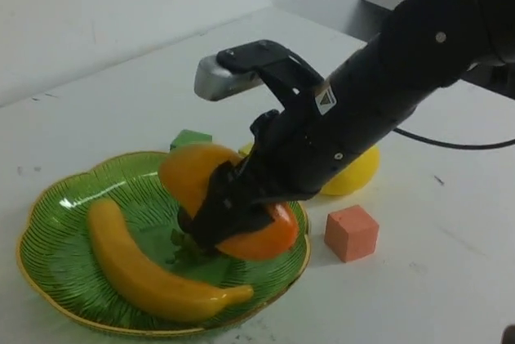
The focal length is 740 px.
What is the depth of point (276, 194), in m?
0.55
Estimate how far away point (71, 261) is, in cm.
62.2
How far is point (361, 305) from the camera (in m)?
0.62
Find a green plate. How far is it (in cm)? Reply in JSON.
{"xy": [59, 268], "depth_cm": 61.2}
